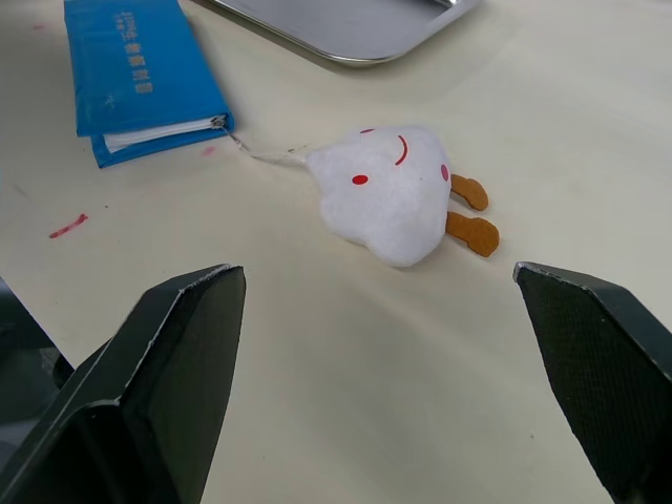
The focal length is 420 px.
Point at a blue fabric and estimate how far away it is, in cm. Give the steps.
Location: (143, 76)
Opposite edges: (74, 86), (200, 52)
Span in pixels = sqrt((200 - 74)^2 + (86 - 52)^2) = 131 px
Actual span: about 8.1 cm
Depth = focal length * actual span / span in pixels = 420 * 8.1 / 131 = 26.0 cm
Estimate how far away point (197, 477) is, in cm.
6.8
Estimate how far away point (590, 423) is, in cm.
7.3
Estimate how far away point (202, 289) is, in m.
0.07
